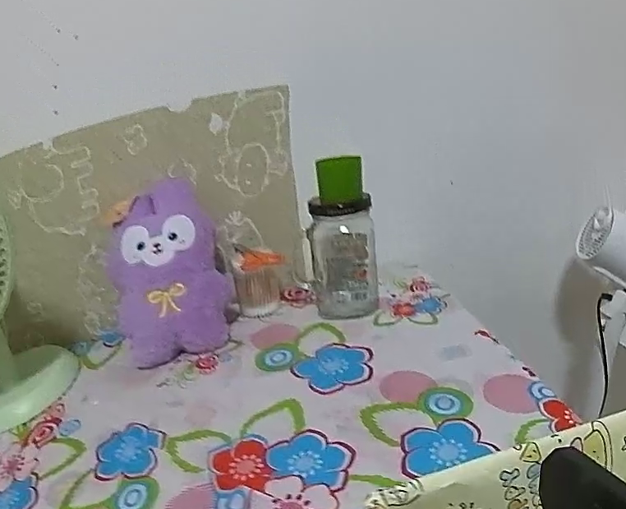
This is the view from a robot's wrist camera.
I'd like the distance from the camera to the surface at x=241, y=404.
=> 46.4 centimetres
Which is further off, the surface at x=594, y=147 or the surface at x=364, y=391?
=> The surface at x=594, y=147
Of the surface at x=232, y=489 and the surface at x=508, y=197, which has the smaller depth?
=> The surface at x=232, y=489
Find out if the surface at x=11, y=478 is farther than 30 centimetres from the camera
=> Yes
Give me the range from the camera to the surface at x=536, y=193.
=> 75.8 centimetres
